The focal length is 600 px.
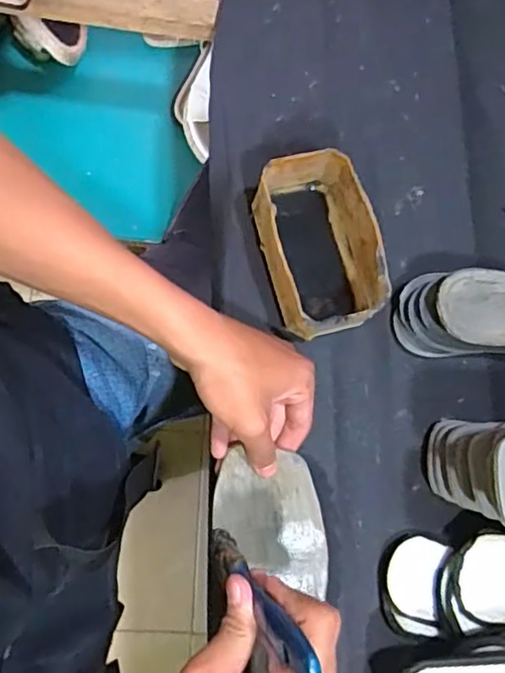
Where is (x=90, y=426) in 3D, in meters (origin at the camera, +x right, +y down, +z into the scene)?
(-0.130, 0.072, 0.481)

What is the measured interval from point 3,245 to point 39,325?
0.630 feet

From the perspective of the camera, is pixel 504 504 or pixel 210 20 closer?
pixel 504 504

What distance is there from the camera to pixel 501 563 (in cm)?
43.9

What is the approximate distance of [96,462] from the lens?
464 mm

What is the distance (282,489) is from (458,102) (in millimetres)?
365

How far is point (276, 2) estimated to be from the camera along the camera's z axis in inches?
20.79

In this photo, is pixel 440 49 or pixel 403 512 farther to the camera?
pixel 440 49

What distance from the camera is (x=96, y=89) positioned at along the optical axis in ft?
2.545

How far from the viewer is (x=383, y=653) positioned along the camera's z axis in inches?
17.73

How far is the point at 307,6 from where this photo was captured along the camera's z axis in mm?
529

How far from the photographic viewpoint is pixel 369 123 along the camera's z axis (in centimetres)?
51.9

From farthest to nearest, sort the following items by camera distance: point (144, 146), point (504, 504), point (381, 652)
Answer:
point (144, 146) → point (381, 652) → point (504, 504)

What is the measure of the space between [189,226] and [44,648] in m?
0.485

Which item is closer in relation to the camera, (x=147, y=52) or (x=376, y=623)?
(x=376, y=623)

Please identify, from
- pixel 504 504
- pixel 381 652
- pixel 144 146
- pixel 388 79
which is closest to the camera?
pixel 504 504

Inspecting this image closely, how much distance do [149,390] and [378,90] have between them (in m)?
0.353

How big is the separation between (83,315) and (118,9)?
28.4 cm

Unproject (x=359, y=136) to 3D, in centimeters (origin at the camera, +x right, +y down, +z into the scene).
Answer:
(9.2, -17.2, 51.6)

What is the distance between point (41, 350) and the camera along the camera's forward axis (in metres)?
0.479

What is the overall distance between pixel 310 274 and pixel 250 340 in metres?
0.118

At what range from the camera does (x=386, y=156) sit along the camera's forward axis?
0.513 meters

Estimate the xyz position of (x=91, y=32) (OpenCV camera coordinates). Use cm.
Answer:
(-20.7, -39.1, 75.6)
